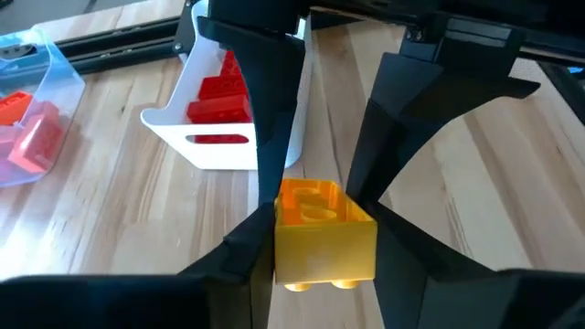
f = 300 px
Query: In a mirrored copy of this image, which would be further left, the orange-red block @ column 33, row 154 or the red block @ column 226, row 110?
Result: the red block
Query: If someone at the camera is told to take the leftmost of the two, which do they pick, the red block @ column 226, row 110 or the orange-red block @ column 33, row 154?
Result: the orange-red block
